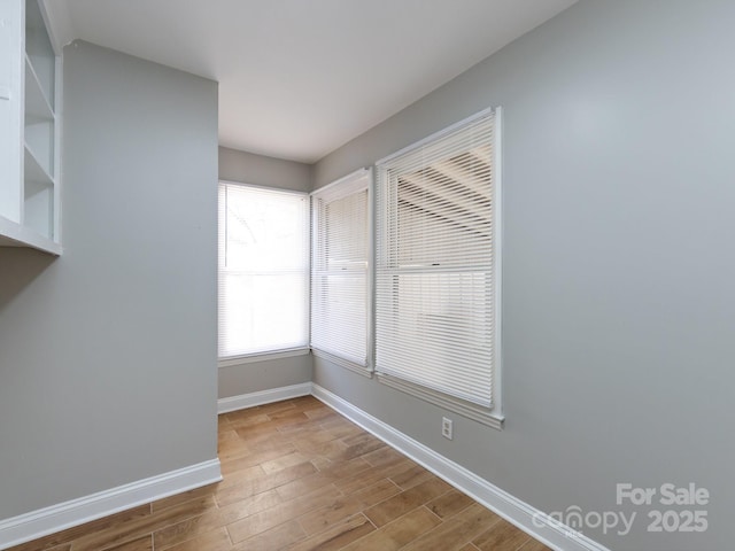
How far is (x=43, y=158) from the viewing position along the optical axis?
5.63ft

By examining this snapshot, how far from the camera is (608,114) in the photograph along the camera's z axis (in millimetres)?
1520

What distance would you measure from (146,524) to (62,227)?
1.65 metres

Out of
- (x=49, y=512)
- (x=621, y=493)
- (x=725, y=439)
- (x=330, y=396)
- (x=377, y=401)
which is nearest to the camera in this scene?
(x=725, y=439)

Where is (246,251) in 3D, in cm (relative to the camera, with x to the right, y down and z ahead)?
(-123, -24, 347)

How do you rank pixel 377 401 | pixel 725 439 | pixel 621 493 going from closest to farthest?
pixel 725 439, pixel 621 493, pixel 377 401

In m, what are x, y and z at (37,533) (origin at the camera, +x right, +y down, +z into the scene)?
(-1.68, 1.31, 1.75)

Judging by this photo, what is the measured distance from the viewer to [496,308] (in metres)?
1.93

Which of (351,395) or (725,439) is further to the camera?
(351,395)

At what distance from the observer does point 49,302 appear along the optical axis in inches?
71.1

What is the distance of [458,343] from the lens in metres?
2.16

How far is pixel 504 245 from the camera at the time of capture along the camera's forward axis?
1.92m

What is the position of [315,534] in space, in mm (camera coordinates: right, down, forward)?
(-268, 1328, 1760)

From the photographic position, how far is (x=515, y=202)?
187 cm

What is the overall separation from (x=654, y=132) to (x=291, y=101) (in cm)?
220

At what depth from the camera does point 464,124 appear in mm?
2113

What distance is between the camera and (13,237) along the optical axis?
1.08m

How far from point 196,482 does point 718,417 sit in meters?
2.63

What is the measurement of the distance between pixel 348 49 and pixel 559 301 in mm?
1788

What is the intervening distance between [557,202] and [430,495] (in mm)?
1822

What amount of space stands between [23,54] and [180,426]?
1954mm

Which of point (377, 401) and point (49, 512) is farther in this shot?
point (377, 401)

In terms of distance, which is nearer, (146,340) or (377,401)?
(146,340)
